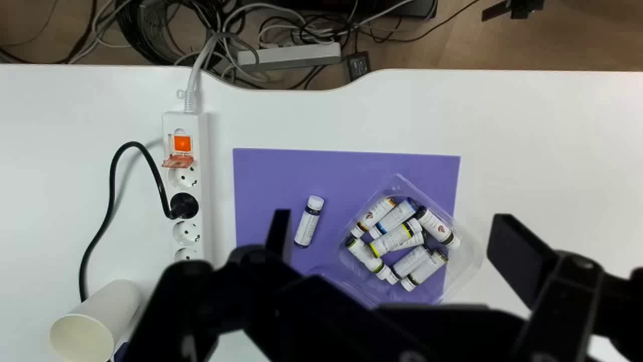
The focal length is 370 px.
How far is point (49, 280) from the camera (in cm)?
58.7
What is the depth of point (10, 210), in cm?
55.3
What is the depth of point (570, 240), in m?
0.57
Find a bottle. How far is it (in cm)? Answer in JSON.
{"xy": [309, 220], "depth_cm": 52.8}
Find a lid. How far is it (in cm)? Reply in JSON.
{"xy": [315, 201], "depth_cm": 52.4}
